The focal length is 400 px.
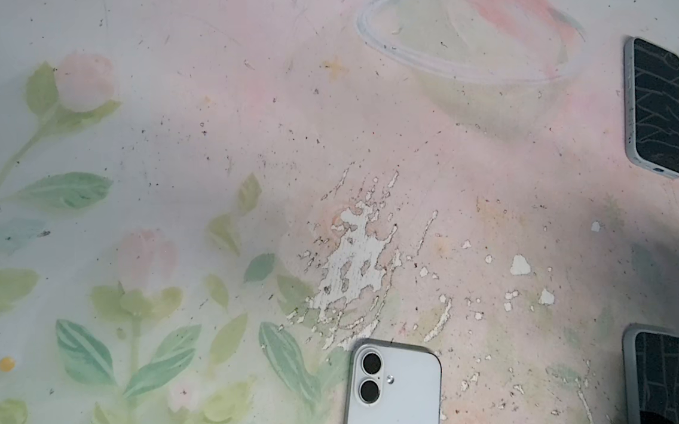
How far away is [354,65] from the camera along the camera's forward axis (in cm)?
36.8

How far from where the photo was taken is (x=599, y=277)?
0.371 meters

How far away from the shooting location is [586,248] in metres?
0.375

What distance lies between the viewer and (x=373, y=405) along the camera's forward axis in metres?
0.281

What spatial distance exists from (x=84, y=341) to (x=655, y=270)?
19.52 inches

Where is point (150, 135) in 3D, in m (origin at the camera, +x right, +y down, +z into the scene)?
(-0.140, -0.052, 0.304)

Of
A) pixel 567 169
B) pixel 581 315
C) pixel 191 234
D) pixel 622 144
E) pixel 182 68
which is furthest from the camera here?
pixel 622 144

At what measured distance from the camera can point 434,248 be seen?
33.6cm

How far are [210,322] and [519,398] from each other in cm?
25.0

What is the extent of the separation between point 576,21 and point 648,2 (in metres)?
0.130

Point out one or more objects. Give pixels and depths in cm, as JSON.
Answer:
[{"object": "ringed planet", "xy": [472, 33], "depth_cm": 41.6}]

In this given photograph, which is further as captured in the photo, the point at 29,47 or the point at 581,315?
the point at 581,315

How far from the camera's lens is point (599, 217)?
0.390 m

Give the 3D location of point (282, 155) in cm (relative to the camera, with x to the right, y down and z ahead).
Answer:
(-4.6, -4.0, 32.5)

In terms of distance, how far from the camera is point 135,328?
0.868 feet

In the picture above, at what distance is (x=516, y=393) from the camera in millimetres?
318

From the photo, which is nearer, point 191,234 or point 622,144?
point 191,234

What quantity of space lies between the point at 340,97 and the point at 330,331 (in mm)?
185
